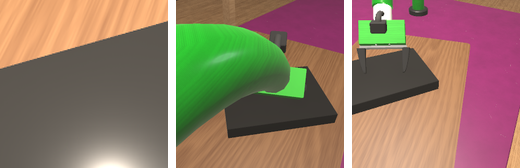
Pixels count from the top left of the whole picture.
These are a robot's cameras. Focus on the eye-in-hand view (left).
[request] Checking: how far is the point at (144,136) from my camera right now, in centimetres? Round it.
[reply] The point at (144,136) appears at a camera distance of 12 cm.
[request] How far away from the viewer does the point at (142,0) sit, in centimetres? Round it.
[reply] The point at (142,0) sits 19 cm from the camera.
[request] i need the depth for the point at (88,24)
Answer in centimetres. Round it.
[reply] The point at (88,24) appears at a camera distance of 19 cm.
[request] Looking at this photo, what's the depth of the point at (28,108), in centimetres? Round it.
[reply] The distance between the lens and the point at (28,108) is 13 cm.
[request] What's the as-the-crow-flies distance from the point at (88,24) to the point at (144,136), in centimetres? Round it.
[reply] The point at (144,136) lies at a distance from the point at (88,24) of about 11 cm.
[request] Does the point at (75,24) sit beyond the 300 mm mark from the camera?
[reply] No.
